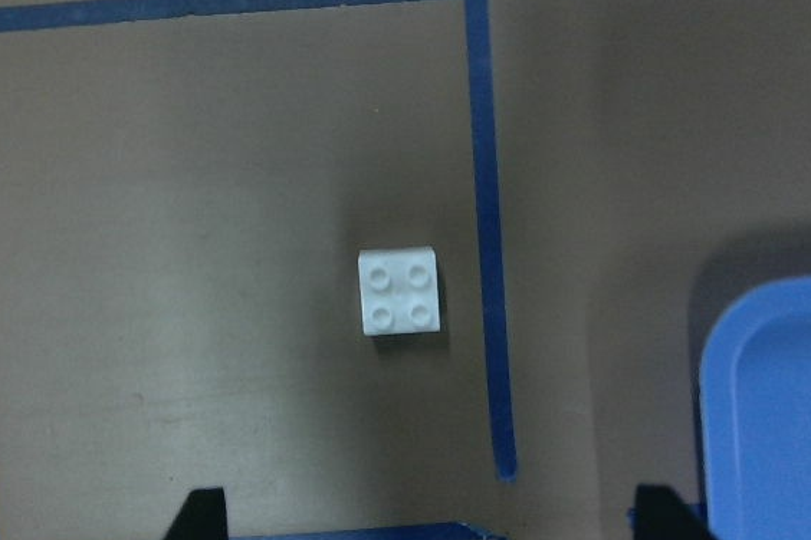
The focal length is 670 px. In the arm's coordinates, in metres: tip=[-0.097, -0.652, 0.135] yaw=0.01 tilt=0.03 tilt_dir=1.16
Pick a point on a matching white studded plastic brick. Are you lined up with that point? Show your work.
Matching white studded plastic brick: at (399, 280)
Where the gripper would land: (407, 356)
Offset right in the picture ≈ -0.004 m
Offset up in the picture ≈ 0.037 m
Picture right, in the arm's axes = (cos(yaw), sin(yaw)) = (cos(0.01), sin(0.01)) = (1.000, 0.010)
Picture up, in the arm's axes = (-sin(yaw), cos(yaw)) = (-0.010, 1.000)
Move = offset right · picture right + offset up · picture up = -0.004 · (1.000, 0.010) + 0.037 · (-0.010, 1.000) = (-0.004, 0.037) m
New position = tip + move = (-0.097, -0.652) + (-0.004, 0.037) = (-0.101, -0.615) m
Distance to move = √((-0.004)² + 0.037²) = 0.037 m
Lined up (within 0.02 m)? 0.037 ≥ 0.02, so no
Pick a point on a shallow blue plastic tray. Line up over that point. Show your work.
Shallow blue plastic tray: at (770, 366)
Where the gripper would land: (407, 356)
Offset right in the picture ≈ 0.161 m
Offset up in the picture ≈ -0.007 m
Picture right, in the arm's axes = (cos(yaw), sin(yaw)) = (cos(0.01), sin(0.01)) = (1.000, 0.010)
Picture up, in the arm's axes = (-sin(yaw), cos(yaw)) = (-0.010, 1.000)
Move = offset right · picture right + offset up · picture up = 0.161 · (1.000, 0.010) + (-0.007) · (-0.010, 1.000) = (0.161, -0.005) m
New position = tip + move = (-0.097, -0.652) + (0.161, -0.005) = (0.064, -0.657) m
Distance to move = √(0.161² + (-0.005)²) = 0.161 m
Already lined up (within 0.02 m)? 0.161 ≥ 0.02, so no
